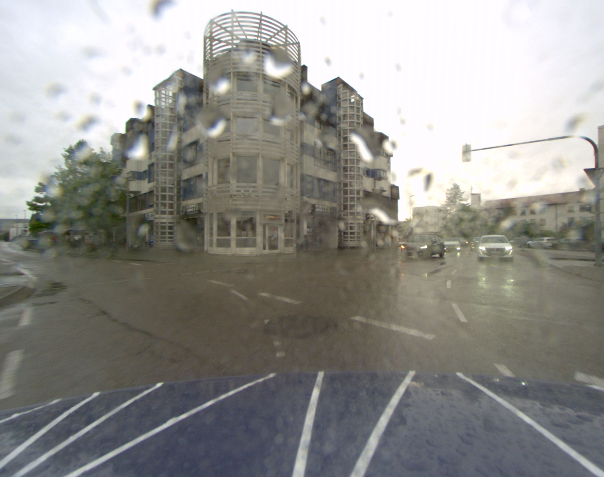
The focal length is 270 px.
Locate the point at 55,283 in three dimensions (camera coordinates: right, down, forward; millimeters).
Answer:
(-8749, 1591, 10369)

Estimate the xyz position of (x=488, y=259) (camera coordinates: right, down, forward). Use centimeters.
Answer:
(1051, 117, 1437)

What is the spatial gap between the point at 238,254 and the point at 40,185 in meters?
30.5

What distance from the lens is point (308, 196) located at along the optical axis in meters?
25.6

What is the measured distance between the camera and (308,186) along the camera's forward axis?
25327 mm

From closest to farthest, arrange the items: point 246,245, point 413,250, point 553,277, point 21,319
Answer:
point 21,319
point 553,277
point 413,250
point 246,245

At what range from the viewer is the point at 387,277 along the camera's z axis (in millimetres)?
9454

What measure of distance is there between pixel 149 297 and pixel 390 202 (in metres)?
34.5

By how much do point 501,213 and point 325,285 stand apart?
69.8 meters

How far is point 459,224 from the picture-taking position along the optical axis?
219ft

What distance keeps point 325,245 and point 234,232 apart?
10728 millimetres

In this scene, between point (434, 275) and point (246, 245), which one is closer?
point (434, 275)

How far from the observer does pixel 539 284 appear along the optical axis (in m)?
7.37

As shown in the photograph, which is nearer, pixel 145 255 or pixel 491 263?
pixel 491 263

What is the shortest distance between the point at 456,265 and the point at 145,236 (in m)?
36.2

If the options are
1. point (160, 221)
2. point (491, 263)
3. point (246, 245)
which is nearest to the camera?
point (491, 263)

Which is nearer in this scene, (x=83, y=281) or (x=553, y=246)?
(x=83, y=281)

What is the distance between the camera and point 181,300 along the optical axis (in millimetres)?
7084

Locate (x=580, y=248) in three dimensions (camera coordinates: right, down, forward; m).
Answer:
(28.67, 1.01, 25.50)

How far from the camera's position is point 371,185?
33.1 meters

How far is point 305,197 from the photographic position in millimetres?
24641

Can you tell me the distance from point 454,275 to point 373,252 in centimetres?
1136

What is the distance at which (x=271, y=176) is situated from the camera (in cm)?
2592
